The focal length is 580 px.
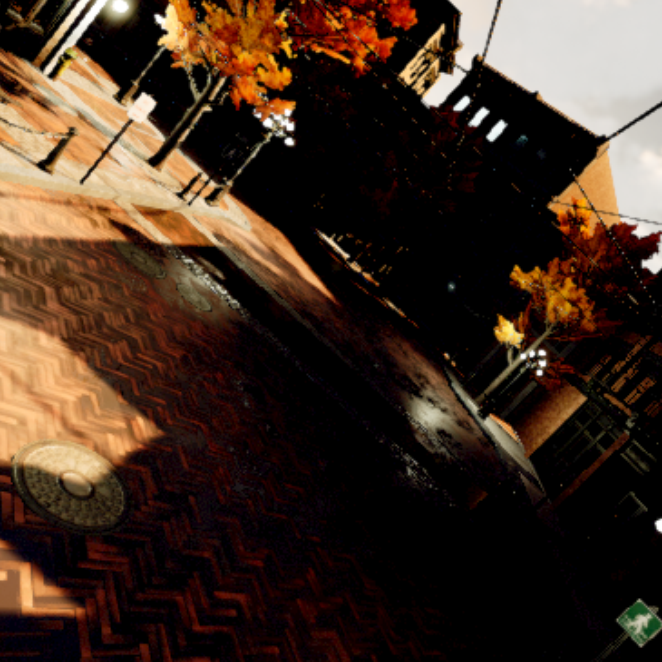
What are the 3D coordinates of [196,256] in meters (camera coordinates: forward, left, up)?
(13.11, 2.84, 1.61)

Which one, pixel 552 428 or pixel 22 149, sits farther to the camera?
pixel 552 428

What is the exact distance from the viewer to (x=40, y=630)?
12.9 ft

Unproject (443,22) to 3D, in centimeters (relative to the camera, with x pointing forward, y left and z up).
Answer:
(3408, -684, 1831)

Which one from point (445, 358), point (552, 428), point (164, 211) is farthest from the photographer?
point (445, 358)

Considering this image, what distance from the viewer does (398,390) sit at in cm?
1672

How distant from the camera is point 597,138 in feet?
98.3

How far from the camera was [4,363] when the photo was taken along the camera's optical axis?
582 cm

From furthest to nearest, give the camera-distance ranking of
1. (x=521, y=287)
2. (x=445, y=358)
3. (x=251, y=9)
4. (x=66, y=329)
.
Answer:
(x=445, y=358)
(x=521, y=287)
(x=251, y=9)
(x=66, y=329)

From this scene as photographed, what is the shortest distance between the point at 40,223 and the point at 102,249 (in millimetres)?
1026

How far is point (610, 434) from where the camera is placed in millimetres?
19001

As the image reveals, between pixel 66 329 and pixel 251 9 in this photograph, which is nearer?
pixel 66 329

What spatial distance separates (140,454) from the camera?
6.11 metres

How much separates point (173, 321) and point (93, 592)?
5393 millimetres

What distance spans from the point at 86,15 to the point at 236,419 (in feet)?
42.1

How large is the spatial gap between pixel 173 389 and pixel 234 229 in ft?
37.7

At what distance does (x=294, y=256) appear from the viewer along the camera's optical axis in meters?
22.7

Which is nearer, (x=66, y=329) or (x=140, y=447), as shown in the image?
(x=140, y=447)

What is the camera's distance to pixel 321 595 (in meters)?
6.25

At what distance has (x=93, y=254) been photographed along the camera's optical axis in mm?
9291

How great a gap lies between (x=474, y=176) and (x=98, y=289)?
26.2 metres

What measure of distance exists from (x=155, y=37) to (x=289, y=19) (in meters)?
24.9

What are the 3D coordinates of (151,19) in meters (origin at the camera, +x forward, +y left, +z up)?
(36.70, 10.56, 18.80)
